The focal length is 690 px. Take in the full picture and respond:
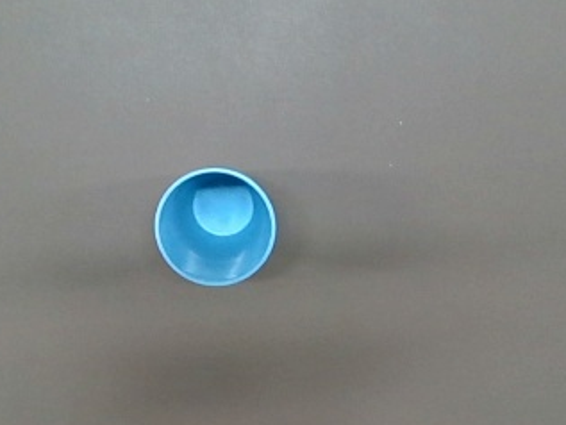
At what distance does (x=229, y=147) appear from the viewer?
21.45 inches

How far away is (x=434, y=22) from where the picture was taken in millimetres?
535

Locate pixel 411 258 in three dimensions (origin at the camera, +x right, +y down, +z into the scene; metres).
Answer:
(0.104, 0.038, 0.565)

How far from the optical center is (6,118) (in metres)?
0.534

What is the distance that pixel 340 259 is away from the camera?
0.564 meters

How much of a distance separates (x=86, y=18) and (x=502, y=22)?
0.311 meters

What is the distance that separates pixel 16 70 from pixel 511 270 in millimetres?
420

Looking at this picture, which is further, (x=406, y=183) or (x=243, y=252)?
(x=406, y=183)

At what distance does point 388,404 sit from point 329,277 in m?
0.125

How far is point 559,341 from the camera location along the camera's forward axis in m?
0.582

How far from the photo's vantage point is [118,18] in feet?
1.724

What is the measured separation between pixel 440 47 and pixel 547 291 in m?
0.218

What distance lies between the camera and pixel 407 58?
0.539m

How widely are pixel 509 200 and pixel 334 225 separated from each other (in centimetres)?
14.1

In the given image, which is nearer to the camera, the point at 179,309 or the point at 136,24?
the point at 136,24

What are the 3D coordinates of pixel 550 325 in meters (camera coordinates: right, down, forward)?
(0.225, 0.096, 0.580)

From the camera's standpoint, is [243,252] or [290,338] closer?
[243,252]

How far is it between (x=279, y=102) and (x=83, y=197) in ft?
0.561

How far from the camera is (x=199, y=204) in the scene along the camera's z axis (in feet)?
1.808

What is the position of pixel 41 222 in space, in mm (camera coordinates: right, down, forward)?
(-193, 8, 549)

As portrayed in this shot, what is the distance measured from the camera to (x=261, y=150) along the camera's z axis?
0.547 m
